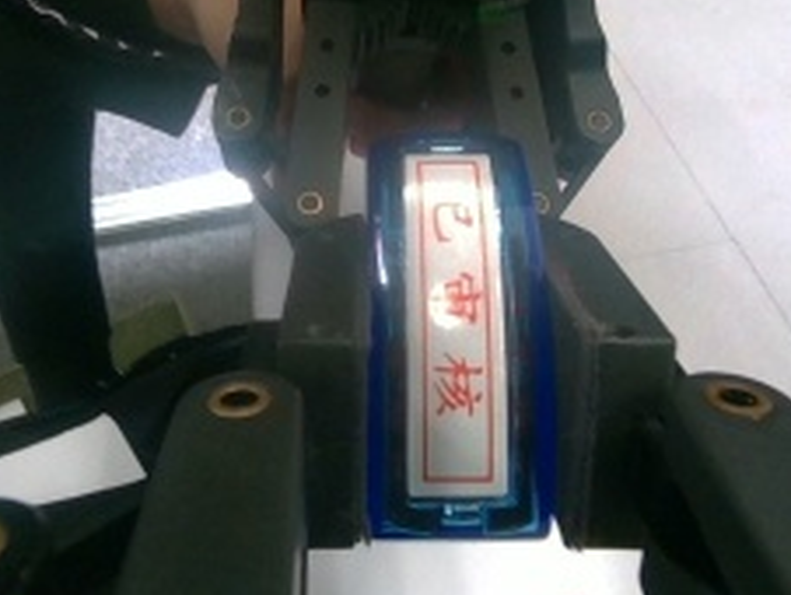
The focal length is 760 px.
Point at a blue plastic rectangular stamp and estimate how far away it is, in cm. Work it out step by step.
Position in the image: (460, 358)
Edge pixels: (460, 138), (460, 533)
Apparent size = 533 - 138 = 395 px
Actual size ≈ 4.6 cm
Distance from the camera = focal length * actual size / apparent size = 760 * 4.6 / 395 = 8.9 cm
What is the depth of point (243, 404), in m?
0.072
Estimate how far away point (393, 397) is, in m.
0.082
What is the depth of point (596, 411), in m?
0.074
